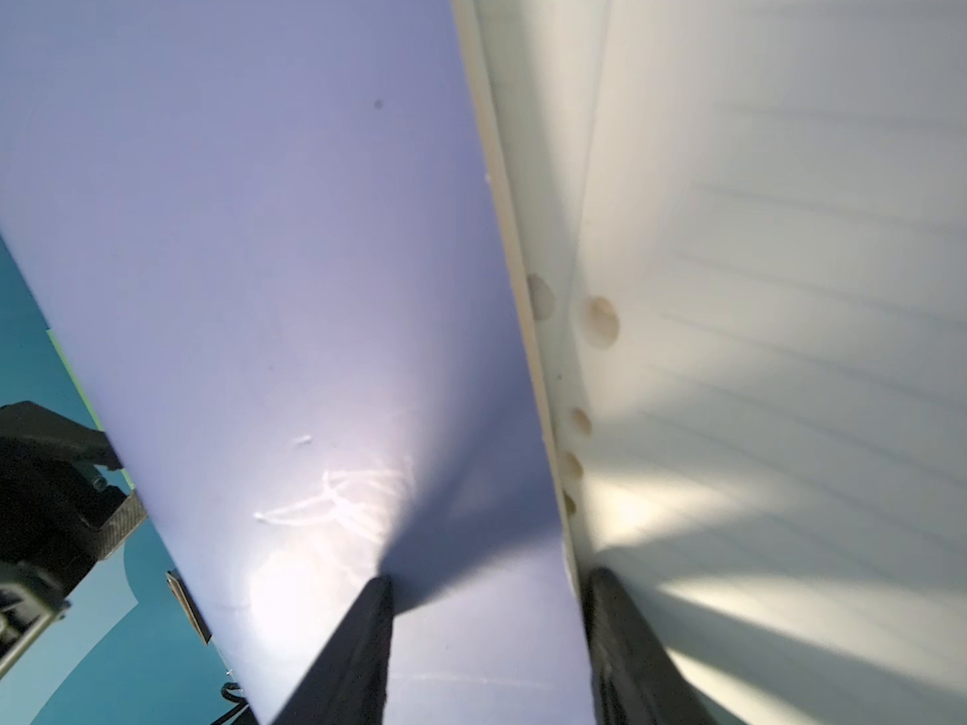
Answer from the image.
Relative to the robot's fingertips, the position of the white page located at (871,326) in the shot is higher.
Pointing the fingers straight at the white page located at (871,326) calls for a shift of 44 millimetres to the right and 69 millimetres up.
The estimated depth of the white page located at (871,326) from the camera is 50 millimetres.
